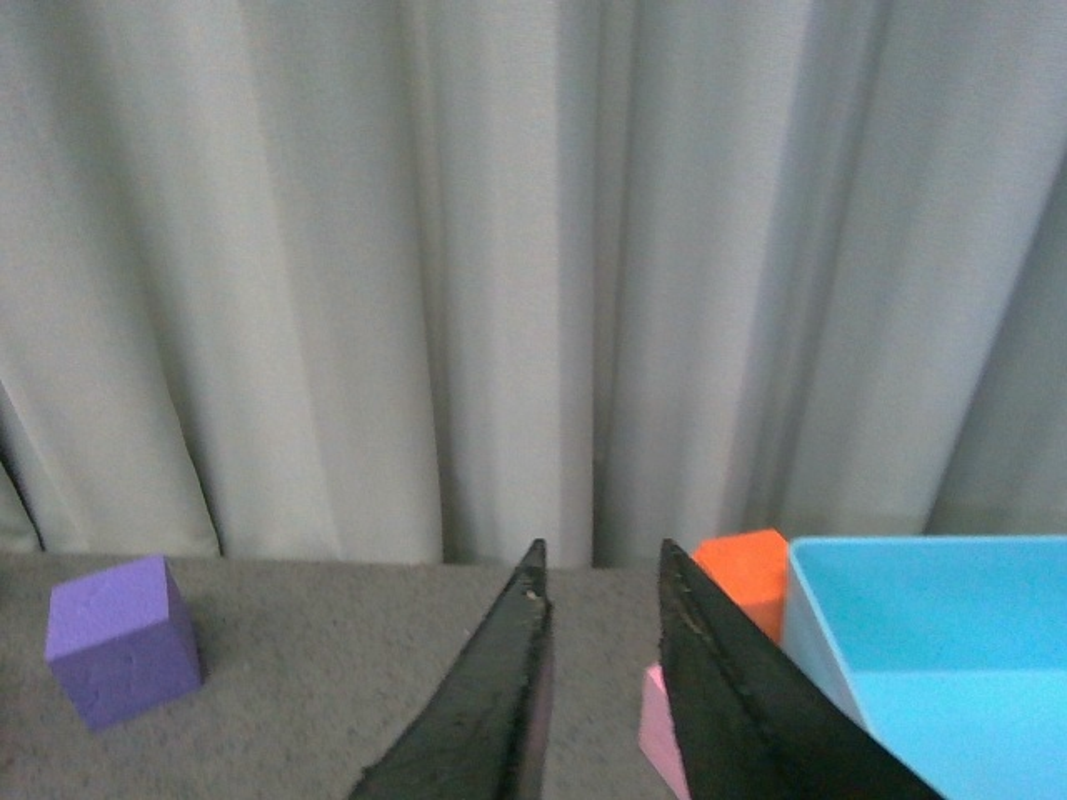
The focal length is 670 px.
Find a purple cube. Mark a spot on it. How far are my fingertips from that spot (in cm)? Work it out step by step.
Where the fingertips would meet: at (586, 557), depth ≈ 10.0 cm
Purple cube: at (120, 649), depth ≈ 37.0 cm
Forward = object depth − fingertip depth = 37.0 − 10.0 = 27.0 cm
Right of the fingertips ≈ -24.1 cm
Down from the fingertips ≈ 11.3 cm
Total distance = √(forward² + right² + down²) = √(27.0² + (-24.1)² + 11.3²) = 37.9 cm
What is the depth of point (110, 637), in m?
0.36
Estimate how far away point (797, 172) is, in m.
0.38
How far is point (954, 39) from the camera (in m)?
0.36
